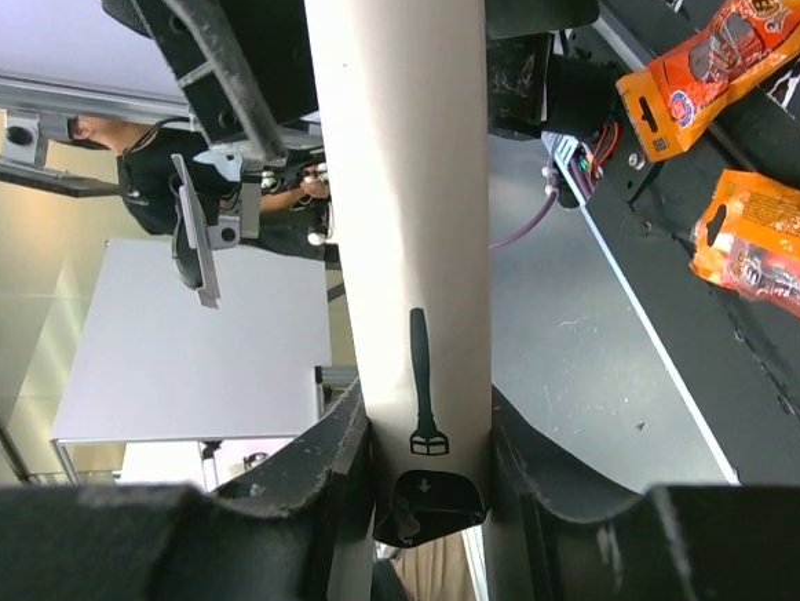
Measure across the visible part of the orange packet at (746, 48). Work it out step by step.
Real span ≈ 4.8 cm
Opposite edges: (718, 13), (768, 75)
Apparent span = √((768 - 718)² + (75 - 13)²) = 80 px
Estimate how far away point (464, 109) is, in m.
0.09
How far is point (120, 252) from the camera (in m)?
2.47
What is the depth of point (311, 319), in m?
2.50
